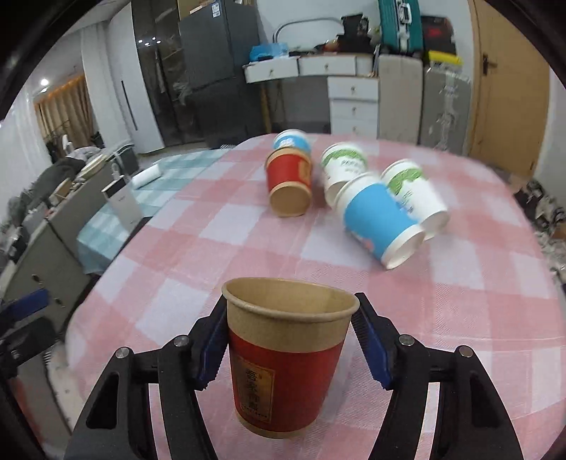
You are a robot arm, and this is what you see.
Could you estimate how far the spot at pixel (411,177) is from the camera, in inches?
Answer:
About 8.5 inches from the camera.
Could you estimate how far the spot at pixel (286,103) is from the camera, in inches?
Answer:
About 69.6 inches from the camera.
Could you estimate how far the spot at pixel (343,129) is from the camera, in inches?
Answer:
About 55.7 inches from the camera.
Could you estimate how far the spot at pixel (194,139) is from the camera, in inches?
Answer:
About 78.6 inches from the camera.
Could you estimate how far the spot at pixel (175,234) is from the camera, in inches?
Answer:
About 11.5 inches from the camera.
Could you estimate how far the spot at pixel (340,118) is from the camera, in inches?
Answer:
About 53.2 inches from the camera.
